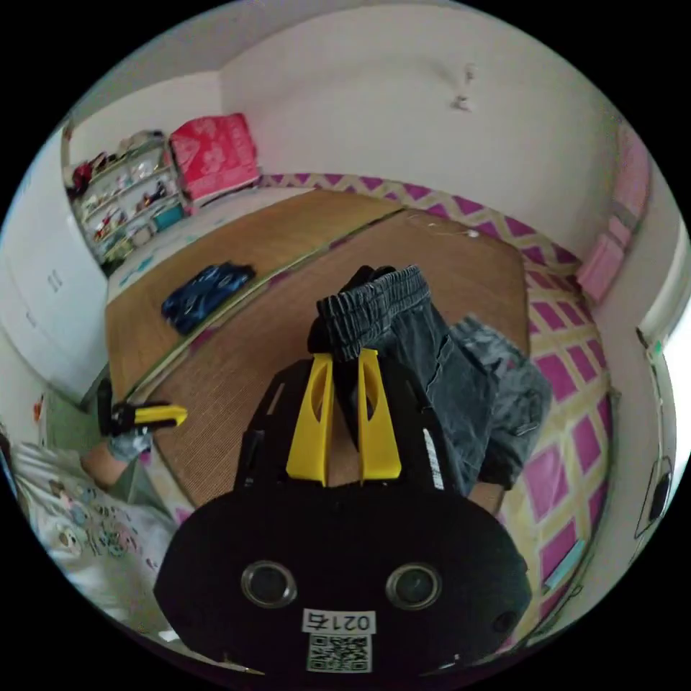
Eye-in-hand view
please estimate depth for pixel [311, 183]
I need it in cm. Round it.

188 cm

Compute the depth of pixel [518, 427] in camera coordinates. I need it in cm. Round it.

35 cm

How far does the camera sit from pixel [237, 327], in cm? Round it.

67 cm

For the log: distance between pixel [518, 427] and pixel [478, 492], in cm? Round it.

18 cm

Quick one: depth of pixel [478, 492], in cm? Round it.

36 cm

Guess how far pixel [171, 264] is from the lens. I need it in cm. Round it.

104 cm

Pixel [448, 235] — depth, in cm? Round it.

114 cm

